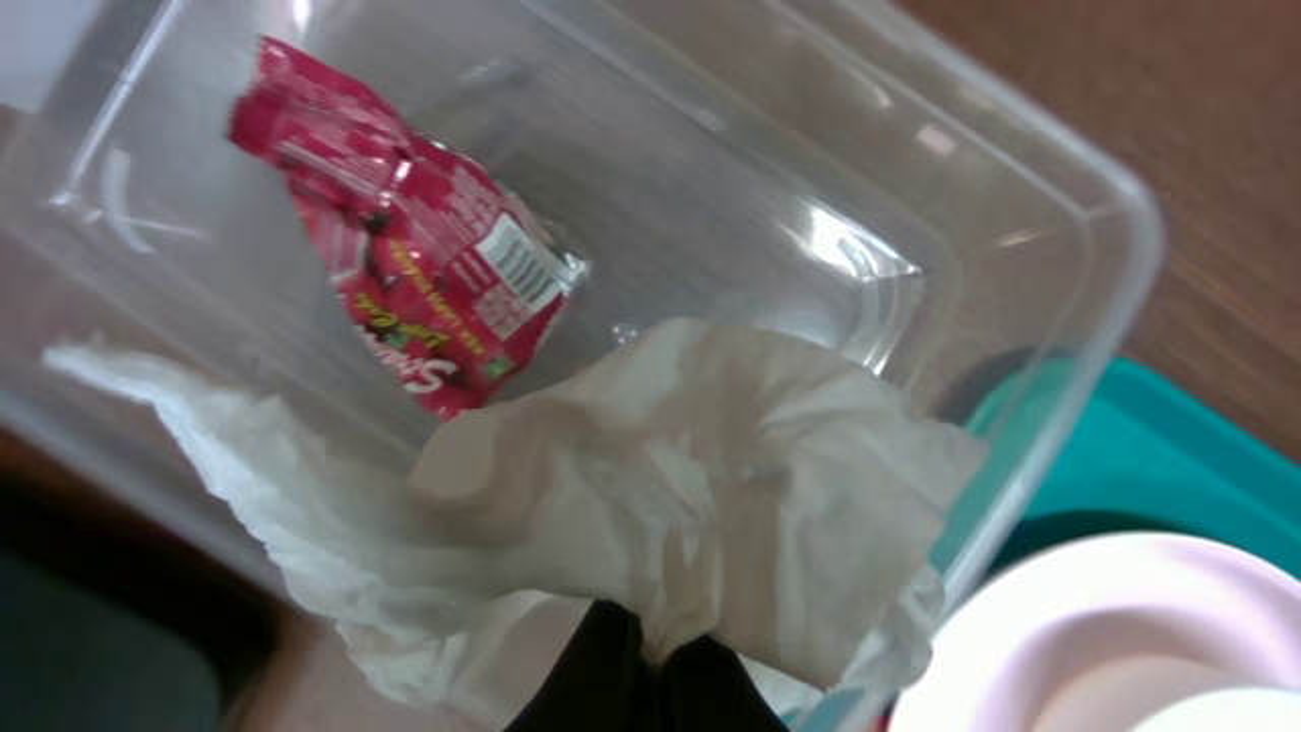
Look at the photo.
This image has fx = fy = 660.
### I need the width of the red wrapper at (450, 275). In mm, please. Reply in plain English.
To fit around the red wrapper at (450, 275), the fingers should spread 55 mm.

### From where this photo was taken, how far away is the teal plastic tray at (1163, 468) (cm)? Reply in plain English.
The distance between the lens and the teal plastic tray at (1163, 468) is 25.7 cm.

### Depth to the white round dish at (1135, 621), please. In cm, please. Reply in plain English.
The z-distance from the camera to the white round dish at (1135, 621) is 25.1 cm.

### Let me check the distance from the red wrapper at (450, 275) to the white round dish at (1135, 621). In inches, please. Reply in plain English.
Taking depth into account, the red wrapper at (450, 275) and the white round dish at (1135, 621) are 11.2 in apart.

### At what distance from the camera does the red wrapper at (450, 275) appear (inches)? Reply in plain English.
From the lens, the red wrapper at (450, 275) is about 8.7 in away.

